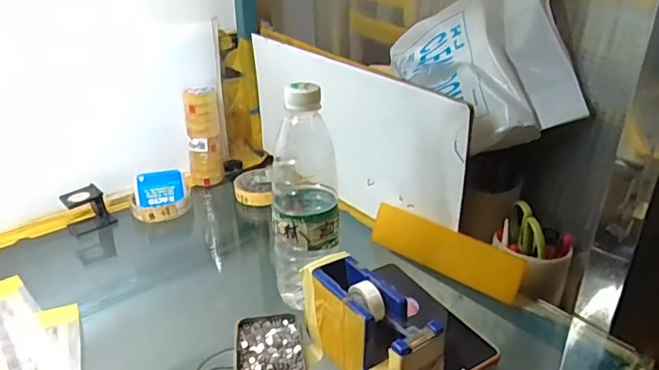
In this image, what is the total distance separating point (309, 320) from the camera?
0.48 m

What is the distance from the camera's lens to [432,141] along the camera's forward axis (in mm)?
566

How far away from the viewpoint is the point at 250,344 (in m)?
0.47

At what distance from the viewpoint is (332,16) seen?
3.029 ft

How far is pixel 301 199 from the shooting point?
0.54 metres

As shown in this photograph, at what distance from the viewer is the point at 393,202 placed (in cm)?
65.7

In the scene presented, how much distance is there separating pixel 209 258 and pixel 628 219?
25.00 inches

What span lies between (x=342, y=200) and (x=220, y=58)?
31.2 centimetres

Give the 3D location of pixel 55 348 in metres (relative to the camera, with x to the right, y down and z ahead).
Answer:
(-0.253, 0.151, 0.474)

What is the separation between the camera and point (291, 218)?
48.4 cm

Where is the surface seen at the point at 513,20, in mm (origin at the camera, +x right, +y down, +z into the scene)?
(203, -182, 565)

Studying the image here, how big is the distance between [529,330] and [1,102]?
87.8 centimetres

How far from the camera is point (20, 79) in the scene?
0.88 metres

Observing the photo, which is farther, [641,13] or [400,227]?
[400,227]

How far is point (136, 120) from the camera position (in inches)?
36.39

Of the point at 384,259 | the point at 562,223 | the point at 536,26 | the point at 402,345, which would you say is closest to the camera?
the point at 402,345

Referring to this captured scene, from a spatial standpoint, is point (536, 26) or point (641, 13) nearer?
point (641, 13)

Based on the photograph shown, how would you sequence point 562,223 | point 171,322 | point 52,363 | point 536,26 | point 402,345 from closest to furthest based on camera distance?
point 402,345 < point 52,363 < point 536,26 < point 562,223 < point 171,322

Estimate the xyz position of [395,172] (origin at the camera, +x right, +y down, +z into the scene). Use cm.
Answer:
(8.2, -1.6, 64.1)

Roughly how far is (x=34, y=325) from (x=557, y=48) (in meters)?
0.59

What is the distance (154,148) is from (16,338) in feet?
1.60

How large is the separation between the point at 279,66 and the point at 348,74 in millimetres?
150

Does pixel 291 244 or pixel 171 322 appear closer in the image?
pixel 291 244
